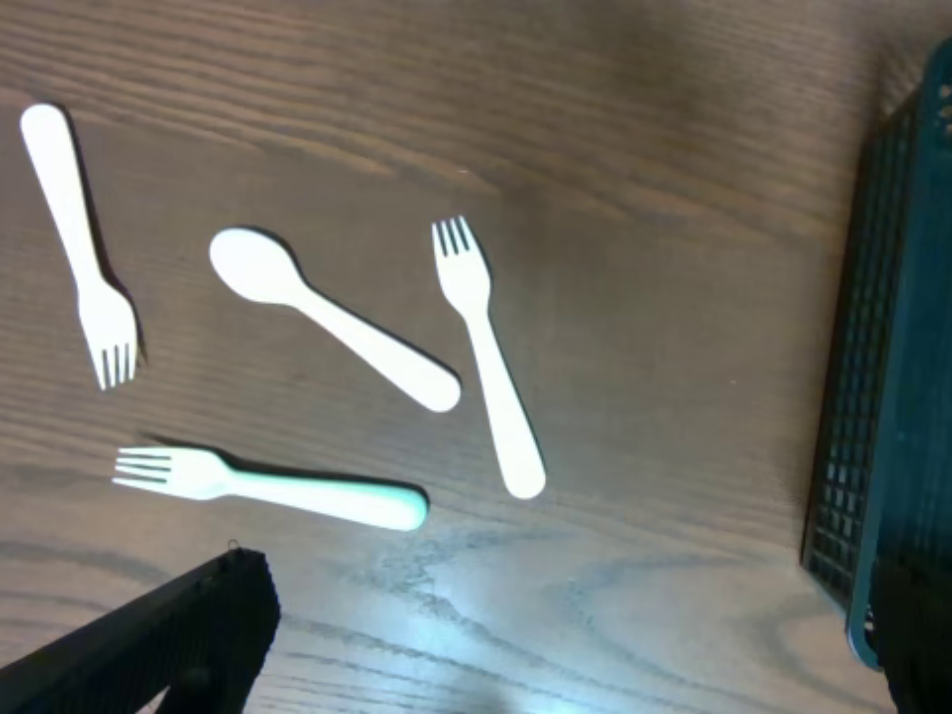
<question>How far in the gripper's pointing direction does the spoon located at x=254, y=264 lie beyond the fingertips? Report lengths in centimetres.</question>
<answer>26.7</answer>
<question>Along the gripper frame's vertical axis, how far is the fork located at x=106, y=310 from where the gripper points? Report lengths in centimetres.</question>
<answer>5.7 down</answer>
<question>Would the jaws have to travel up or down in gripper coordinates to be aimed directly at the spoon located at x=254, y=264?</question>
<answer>down</answer>
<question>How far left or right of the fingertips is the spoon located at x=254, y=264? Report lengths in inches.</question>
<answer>6.7 left</answer>
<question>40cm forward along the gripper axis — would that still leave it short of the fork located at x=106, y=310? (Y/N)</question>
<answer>N</answer>
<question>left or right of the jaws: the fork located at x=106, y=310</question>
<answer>left</answer>
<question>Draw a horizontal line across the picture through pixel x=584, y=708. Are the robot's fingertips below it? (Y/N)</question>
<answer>N</answer>
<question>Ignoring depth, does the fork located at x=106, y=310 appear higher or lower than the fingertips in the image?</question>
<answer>higher</answer>
